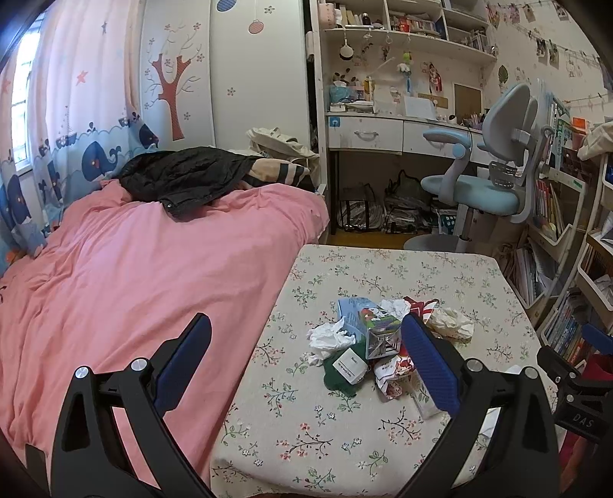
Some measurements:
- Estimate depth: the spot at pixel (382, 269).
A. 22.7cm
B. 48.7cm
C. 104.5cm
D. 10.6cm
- B.
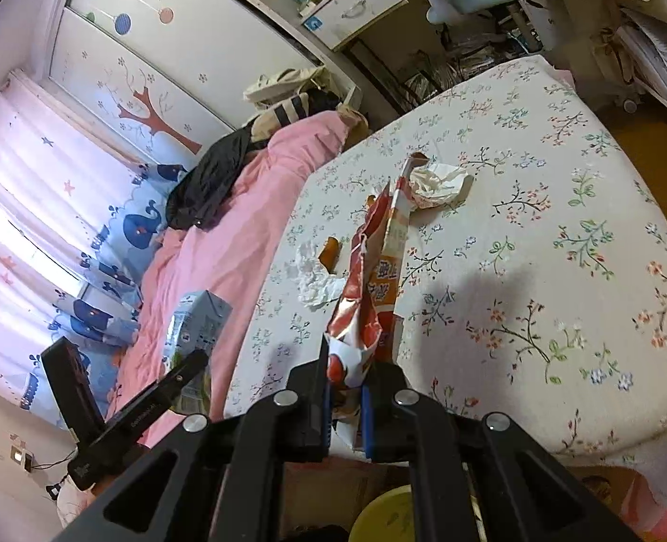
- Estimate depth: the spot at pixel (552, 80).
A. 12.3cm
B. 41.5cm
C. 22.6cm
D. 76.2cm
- C.
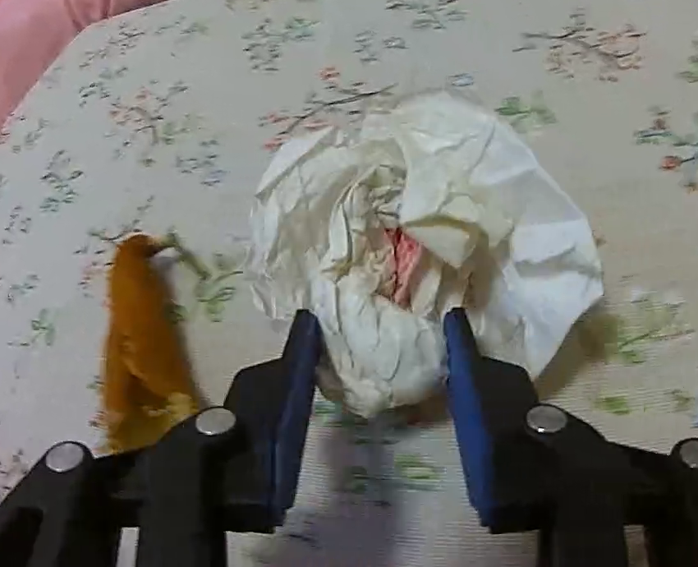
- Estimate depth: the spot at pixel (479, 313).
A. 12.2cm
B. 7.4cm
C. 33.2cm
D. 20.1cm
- A.
